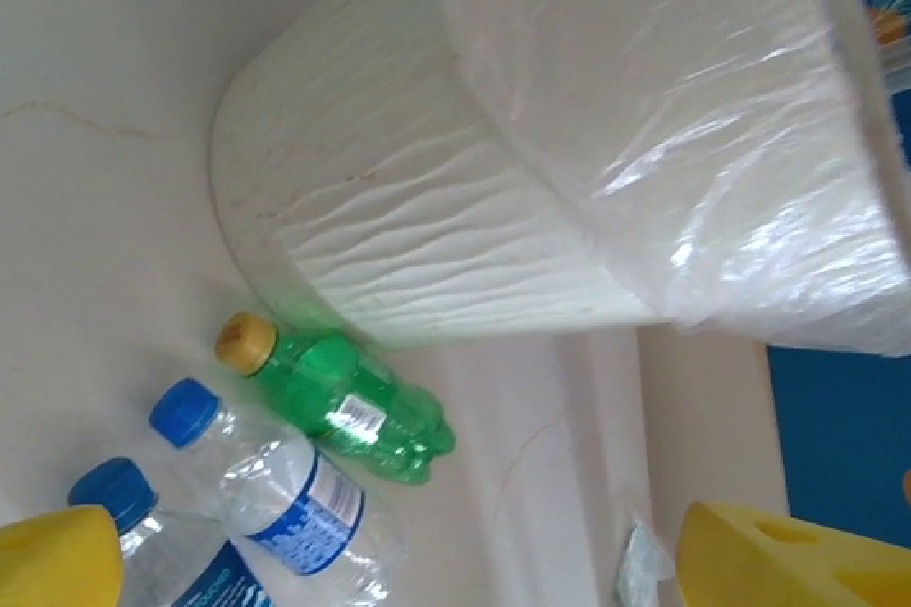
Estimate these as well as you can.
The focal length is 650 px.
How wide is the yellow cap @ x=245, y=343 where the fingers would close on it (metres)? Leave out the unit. 0.029
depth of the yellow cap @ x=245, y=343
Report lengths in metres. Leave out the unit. 0.325
